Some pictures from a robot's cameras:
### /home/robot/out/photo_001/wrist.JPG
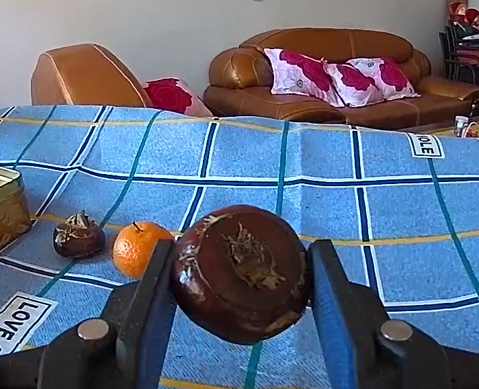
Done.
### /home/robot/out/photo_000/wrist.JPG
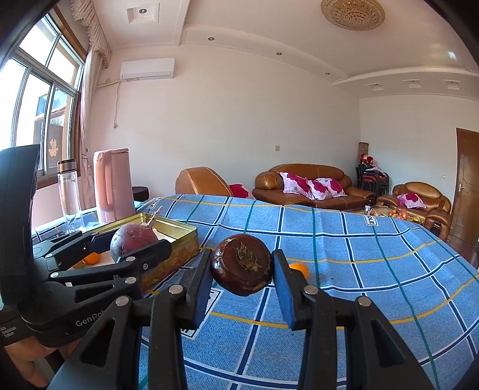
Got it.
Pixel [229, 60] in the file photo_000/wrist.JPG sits two thousand two hundred twenty-five millimetres from the camera.
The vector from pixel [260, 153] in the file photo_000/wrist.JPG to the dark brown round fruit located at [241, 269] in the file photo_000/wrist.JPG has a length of two thousand eight hundred seventy-four millimetres.
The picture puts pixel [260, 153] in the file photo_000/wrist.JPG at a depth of two thousand eight hundred twenty-three millimetres.
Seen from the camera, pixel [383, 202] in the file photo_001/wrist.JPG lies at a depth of three hundred sixty-two millimetres.
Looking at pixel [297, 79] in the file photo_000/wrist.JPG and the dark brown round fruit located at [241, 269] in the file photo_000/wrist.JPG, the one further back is pixel [297, 79] in the file photo_000/wrist.JPG.
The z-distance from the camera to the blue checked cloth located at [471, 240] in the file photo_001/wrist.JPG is three hundred four millimetres.
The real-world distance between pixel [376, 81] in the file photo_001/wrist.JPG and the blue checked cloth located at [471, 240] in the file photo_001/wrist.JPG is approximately two thousand six hundred eight millimetres.
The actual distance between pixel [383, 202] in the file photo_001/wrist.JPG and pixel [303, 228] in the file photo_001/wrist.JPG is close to eighty-two millimetres.
